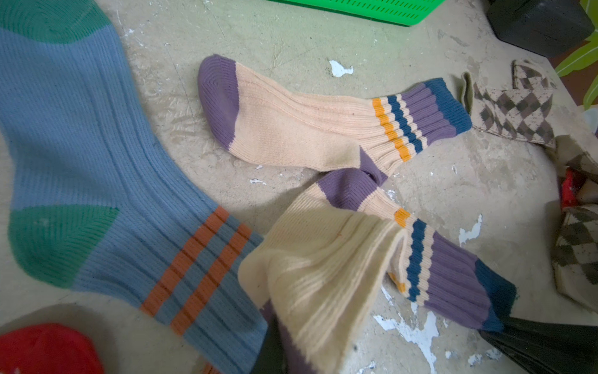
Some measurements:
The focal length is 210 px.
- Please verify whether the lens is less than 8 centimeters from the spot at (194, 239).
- no
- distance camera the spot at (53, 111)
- 12.5 centimeters
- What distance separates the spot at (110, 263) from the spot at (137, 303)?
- 2.4 centimeters
